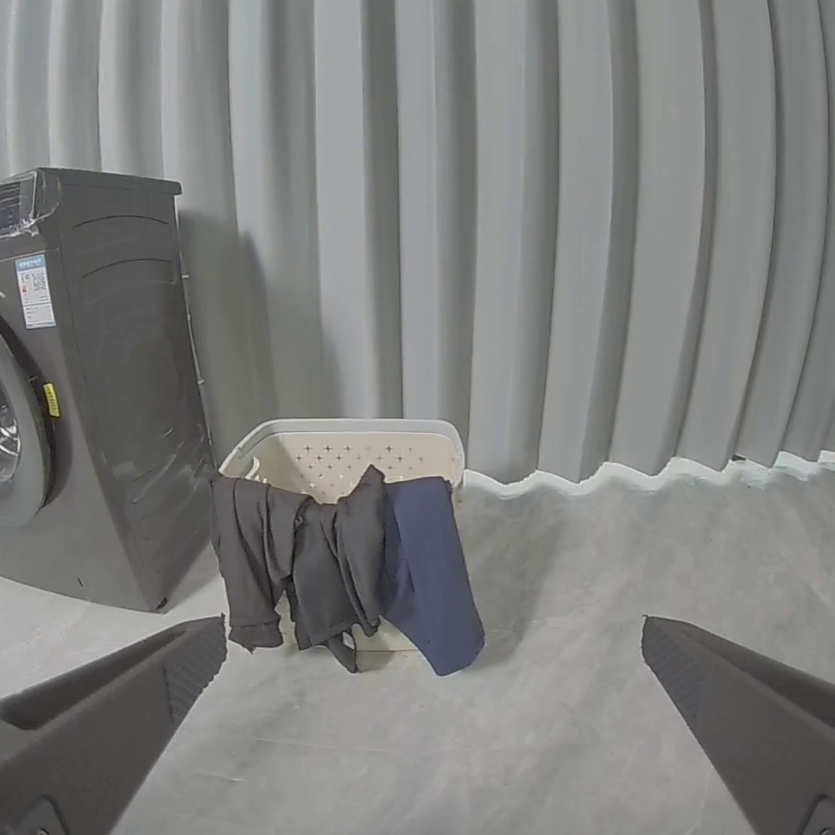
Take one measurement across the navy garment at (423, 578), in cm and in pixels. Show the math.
Physical span ≈ 12.0 cm
Opposite edges: (381, 588), (466, 568)
Span in pixels = √((466 - 381)² + (588 - 568)²) = 87 px
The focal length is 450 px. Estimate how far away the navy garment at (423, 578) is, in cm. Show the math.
Distance from the camera = focal length · physical span / span in pixels = 450 · 12.0 / 87 = 62.1 cm
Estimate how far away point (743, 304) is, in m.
1.055
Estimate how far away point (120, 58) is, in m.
0.834
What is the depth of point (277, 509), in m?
0.598
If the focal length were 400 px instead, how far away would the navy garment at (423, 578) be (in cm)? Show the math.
Distance from the camera = focal length · physical span / span in pixels = 400 · 12.0 / 87 = 55.2 cm
